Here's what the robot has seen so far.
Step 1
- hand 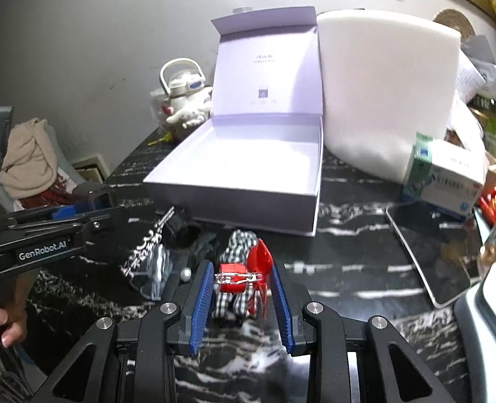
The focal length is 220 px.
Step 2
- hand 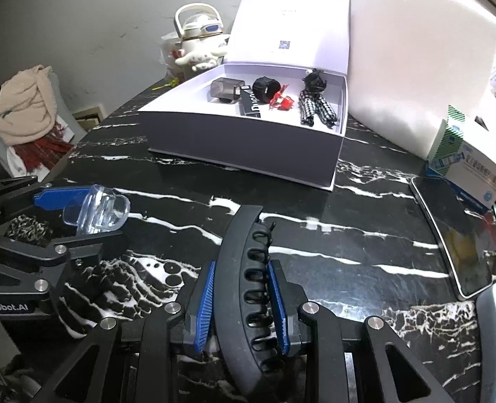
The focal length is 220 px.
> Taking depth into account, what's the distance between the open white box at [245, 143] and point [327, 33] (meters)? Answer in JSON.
{"answer_m": 0.290}
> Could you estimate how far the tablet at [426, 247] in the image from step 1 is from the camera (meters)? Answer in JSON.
{"answer_m": 0.187}
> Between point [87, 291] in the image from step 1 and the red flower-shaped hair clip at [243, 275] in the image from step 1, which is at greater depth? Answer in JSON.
{"answer": "point [87, 291] in the image from step 1"}
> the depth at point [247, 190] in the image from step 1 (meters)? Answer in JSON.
{"answer_m": 0.224}
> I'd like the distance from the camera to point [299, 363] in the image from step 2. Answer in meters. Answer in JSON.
{"answer_m": 0.101}
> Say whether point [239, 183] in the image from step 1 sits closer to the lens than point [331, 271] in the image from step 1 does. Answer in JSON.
{"answer": false}
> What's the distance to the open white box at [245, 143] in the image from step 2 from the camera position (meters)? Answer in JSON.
{"answer_m": 0.197}
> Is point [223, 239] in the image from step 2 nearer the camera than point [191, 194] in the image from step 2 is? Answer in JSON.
{"answer": true}
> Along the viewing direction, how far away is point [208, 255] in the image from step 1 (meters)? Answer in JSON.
{"answer_m": 0.217}
